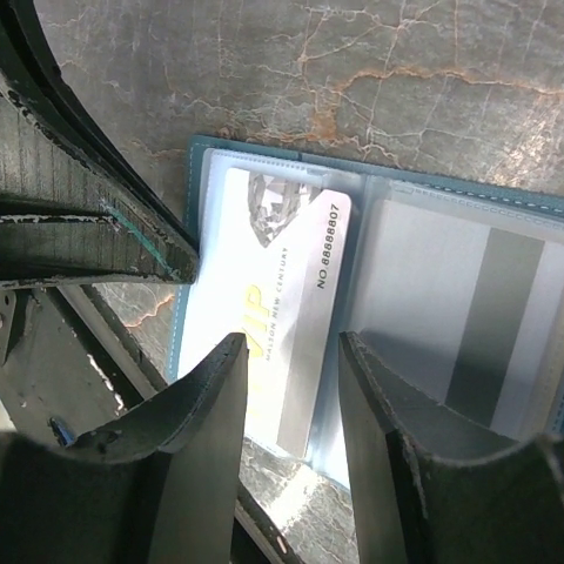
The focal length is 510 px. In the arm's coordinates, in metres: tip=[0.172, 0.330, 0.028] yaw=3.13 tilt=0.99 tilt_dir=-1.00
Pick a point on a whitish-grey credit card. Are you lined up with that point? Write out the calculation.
Whitish-grey credit card: at (263, 290)
Going straight down, the gripper lands at: (323, 334)
Gap right in the picture ≈ -0.023 m
Gap up in the picture ≈ 0.012 m
Picture right, in the arm's axes = (cos(yaw), sin(yaw)) = (cos(3.13), sin(3.13)) = (-1.000, 0.012)
Picture up, in the arm's axes = (-sin(yaw), cos(yaw)) = (-0.012, -1.000)
Move = gap right × picture right + gap up × picture up = -0.023 × (-1.000, 0.012) + 0.012 × (-0.012, -1.000) = (0.023, -0.012) m
Goal = tip + move = (0.172, 0.330) + (0.023, -0.012) = (0.195, 0.318) m
Length of the move = √(0.023² + (-0.012)²) = 0.026 m
Lined up (within 0.02 m)? 0.026 ≥ 0.02, so no
